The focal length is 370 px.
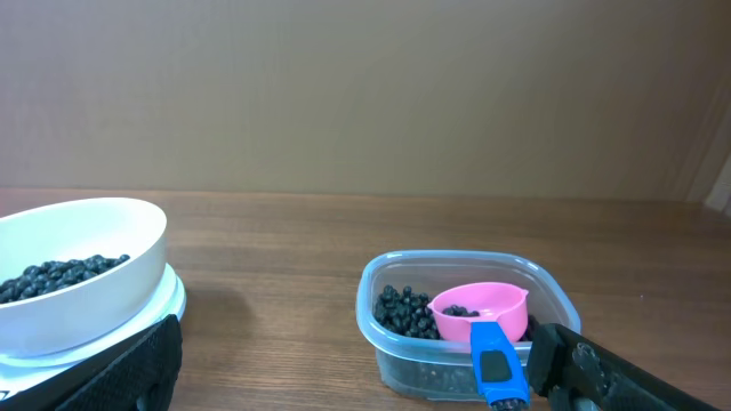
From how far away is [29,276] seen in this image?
327 mm

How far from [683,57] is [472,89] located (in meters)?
0.297

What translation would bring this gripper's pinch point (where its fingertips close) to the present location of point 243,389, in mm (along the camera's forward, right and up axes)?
(197, -93, -112)

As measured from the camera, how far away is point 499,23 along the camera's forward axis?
1.690ft

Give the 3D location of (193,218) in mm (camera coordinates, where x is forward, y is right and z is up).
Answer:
(553, -252, -21)

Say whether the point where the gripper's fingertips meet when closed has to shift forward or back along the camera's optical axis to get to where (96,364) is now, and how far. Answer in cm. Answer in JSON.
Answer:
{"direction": "back", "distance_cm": 2.7}

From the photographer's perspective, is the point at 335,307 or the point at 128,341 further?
the point at 335,307

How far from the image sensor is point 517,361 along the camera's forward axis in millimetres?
203

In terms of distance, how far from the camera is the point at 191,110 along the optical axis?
58.8cm

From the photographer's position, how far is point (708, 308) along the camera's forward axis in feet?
1.245

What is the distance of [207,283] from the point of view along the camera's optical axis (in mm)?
413

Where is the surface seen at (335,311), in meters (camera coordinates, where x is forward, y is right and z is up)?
(0.374, -0.027, -0.107)

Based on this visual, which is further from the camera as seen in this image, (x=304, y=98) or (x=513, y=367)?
(x=304, y=98)

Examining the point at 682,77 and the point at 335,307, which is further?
the point at 682,77

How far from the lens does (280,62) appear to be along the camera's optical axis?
550mm

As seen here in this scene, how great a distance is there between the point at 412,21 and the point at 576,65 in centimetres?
24.7

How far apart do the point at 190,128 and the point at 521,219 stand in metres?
0.543

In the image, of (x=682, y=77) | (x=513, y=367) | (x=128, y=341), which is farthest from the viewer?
(x=682, y=77)

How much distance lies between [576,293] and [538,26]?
0.365 metres

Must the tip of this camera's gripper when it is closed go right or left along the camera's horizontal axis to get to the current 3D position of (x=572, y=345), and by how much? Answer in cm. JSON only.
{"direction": "right", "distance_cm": 4.7}

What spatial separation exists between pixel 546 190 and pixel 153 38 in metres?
0.663

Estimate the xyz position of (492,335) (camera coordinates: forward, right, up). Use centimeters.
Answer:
(23.4, 8.3, -8.3)

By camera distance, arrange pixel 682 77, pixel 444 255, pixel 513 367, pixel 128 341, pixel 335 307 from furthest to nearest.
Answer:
pixel 682 77
pixel 335 307
pixel 444 255
pixel 513 367
pixel 128 341

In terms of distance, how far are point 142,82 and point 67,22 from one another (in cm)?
12.2

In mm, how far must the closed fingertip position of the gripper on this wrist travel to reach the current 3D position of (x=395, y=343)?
159

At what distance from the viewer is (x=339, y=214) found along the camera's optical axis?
1.878 ft

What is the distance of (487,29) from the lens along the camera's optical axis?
20.41 inches
